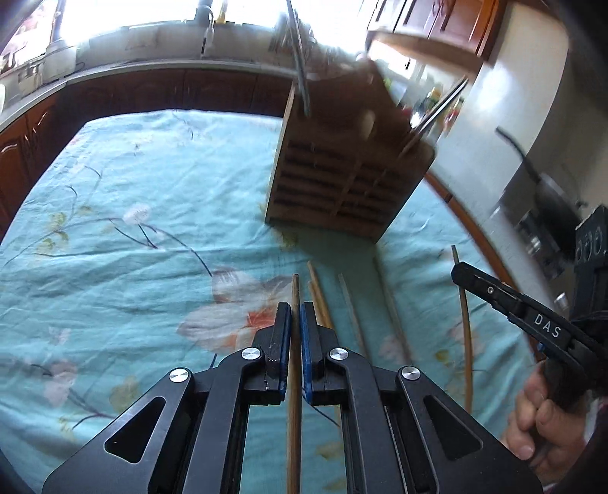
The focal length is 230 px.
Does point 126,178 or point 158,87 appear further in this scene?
point 158,87

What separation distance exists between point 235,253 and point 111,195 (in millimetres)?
170

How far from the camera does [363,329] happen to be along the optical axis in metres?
0.190

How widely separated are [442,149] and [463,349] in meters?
0.747

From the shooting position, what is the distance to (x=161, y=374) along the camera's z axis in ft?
0.403

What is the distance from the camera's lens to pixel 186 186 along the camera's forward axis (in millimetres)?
249

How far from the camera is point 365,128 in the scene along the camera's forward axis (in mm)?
177

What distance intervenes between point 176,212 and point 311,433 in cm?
23.0

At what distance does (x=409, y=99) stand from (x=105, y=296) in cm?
160.0

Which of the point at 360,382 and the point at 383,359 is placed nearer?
the point at 360,382

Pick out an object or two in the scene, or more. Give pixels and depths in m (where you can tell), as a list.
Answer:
- slatted wooden utensil rack (342,182): 0.211 m
- wooden chopstick (295,304)
- worktop (114,228): 0.182 m

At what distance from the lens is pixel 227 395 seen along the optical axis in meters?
0.055

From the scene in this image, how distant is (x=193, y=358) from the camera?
138mm

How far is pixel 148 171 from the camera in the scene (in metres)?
0.249

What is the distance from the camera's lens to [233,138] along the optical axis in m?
0.355

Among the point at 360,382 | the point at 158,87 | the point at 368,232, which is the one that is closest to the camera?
the point at 360,382

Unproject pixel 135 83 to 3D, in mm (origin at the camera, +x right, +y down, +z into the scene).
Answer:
(-746, -792, 709)

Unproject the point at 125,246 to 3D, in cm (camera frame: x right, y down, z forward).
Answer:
(-15.3, -0.3, 17.5)
